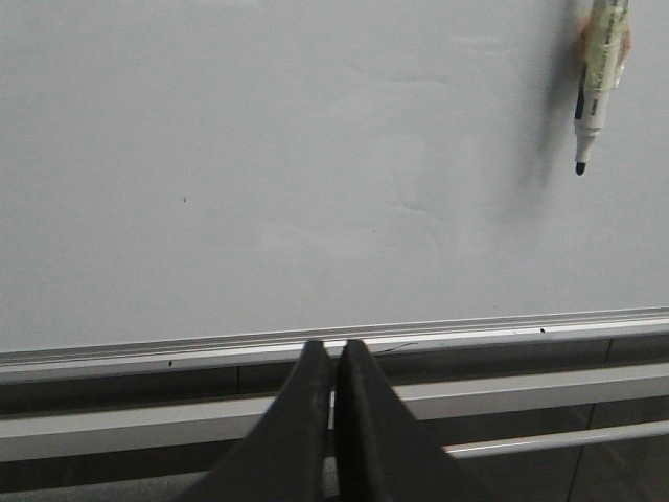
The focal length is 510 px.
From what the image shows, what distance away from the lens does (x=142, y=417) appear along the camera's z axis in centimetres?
31.0

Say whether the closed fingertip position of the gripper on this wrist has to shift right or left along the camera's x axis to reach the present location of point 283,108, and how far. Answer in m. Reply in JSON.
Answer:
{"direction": "left", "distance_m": 0.025}

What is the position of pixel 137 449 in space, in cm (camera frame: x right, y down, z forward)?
(-12.0, 13.3, 31.7)

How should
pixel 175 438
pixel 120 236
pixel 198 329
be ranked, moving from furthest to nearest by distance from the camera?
pixel 175 438, pixel 198 329, pixel 120 236

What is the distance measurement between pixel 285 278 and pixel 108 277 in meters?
0.093

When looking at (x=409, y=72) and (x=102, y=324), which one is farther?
(x=102, y=324)

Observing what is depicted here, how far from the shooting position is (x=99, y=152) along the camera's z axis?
0.247 meters

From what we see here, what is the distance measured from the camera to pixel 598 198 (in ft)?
1.012

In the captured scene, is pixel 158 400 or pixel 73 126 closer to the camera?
pixel 73 126

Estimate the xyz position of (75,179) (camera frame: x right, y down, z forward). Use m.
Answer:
(-0.125, -0.025, 0.250)

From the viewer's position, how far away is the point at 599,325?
345mm

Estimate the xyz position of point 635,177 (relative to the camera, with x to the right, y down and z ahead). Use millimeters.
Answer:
(177, -31, 308)

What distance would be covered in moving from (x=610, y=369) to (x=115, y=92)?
0.365 metres

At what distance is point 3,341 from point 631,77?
1.198ft

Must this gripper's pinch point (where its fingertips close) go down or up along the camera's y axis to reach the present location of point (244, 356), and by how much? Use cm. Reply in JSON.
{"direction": "down", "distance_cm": 4.1}

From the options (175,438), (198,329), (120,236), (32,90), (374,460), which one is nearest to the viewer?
(374,460)

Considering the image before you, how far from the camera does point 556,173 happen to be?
0.296m

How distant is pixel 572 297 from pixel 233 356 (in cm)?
21.6

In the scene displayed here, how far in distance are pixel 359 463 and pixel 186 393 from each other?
26.9 centimetres

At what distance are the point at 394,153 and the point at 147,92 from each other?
12.5 cm

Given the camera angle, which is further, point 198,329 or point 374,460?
point 198,329

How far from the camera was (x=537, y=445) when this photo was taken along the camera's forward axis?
385 millimetres

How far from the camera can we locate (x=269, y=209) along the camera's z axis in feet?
0.896

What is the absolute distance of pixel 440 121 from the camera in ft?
0.892

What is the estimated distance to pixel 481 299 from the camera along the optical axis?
0.321 metres

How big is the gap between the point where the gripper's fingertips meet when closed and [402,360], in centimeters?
22.3

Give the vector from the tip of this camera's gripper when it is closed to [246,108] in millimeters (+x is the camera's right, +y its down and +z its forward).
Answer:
(-43, -93, 135)
